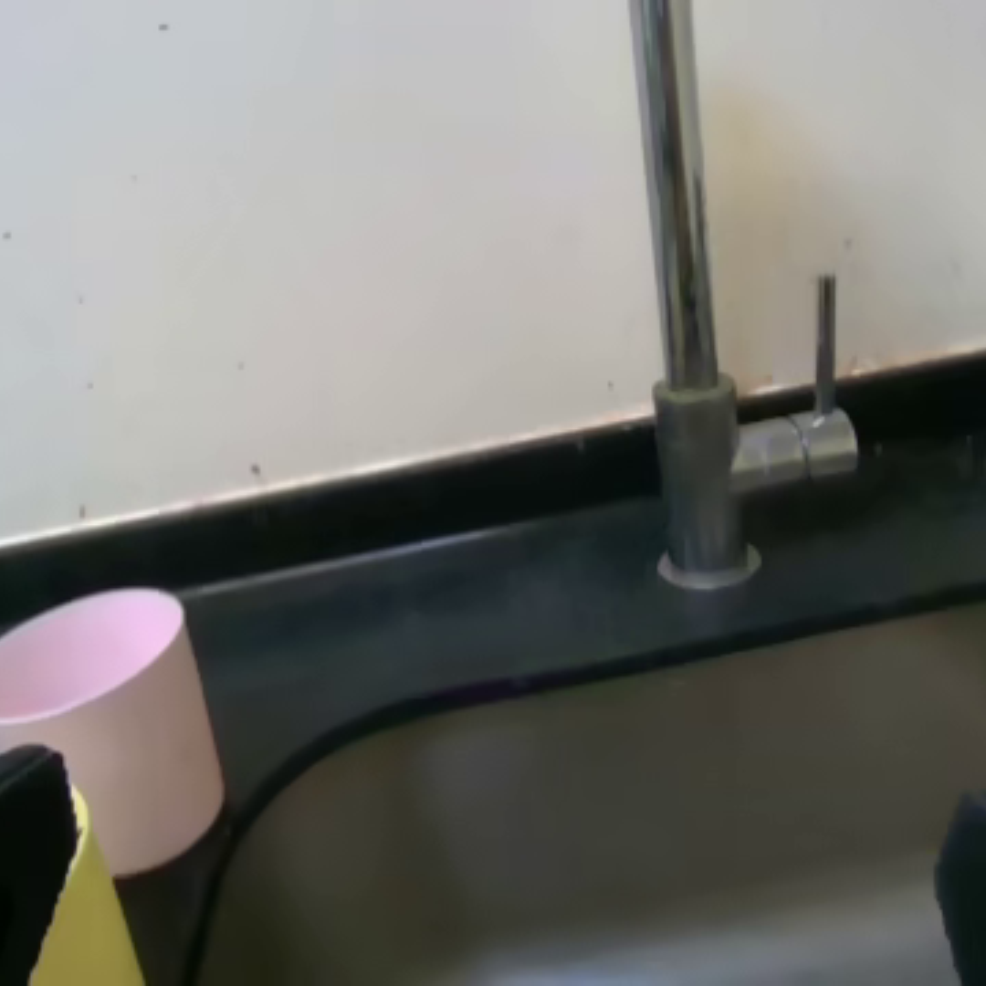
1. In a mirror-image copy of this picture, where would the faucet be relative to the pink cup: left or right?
Left.
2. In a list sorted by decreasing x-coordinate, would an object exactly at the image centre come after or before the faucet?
After.
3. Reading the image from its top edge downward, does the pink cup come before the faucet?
No.
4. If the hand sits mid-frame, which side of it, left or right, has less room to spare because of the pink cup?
Left.
